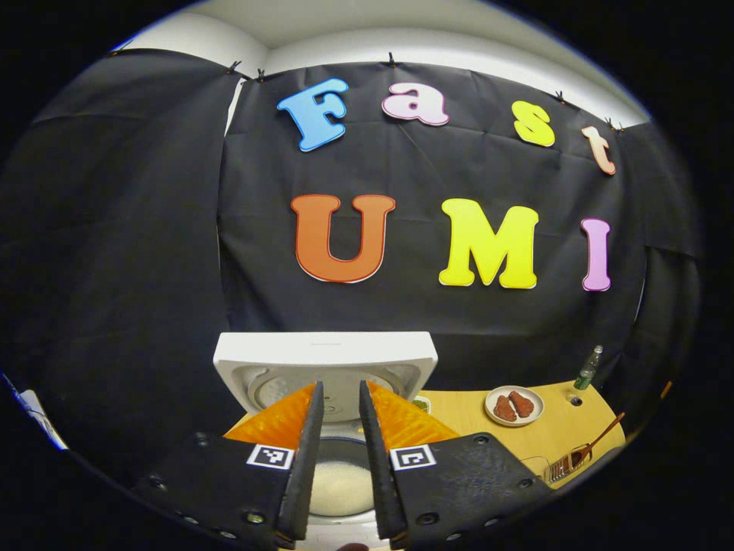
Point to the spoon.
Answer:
(601, 439)

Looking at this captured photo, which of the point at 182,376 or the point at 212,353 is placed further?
the point at 212,353

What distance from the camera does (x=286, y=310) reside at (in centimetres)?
72.0

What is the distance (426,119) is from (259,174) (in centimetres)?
57.2

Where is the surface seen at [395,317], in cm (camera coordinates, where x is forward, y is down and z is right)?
(70.8, 14.2, 8.6)

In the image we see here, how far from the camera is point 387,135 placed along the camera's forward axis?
2.096 ft

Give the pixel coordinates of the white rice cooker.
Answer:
(352, 527)

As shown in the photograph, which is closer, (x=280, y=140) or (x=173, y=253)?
(x=173, y=253)

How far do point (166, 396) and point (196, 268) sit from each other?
0.467 m

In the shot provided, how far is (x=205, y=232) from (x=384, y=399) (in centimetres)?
74.1

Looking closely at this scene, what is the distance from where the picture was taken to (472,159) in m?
0.624

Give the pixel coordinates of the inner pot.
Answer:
(340, 482)

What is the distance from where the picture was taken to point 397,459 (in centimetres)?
6.1

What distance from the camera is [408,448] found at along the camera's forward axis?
68mm

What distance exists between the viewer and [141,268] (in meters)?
0.431

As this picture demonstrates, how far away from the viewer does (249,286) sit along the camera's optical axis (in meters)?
0.724

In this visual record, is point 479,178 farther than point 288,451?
Yes

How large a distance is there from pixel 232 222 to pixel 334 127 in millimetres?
479

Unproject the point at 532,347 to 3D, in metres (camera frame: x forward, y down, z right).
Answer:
(0.647, 0.264, 0.559)

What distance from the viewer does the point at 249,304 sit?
0.737 metres
